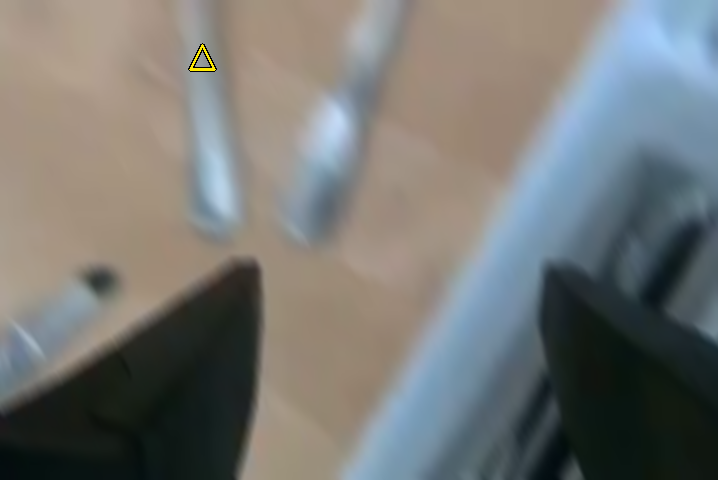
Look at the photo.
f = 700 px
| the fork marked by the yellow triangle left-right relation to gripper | left |
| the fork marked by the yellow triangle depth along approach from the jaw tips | 6 inches |
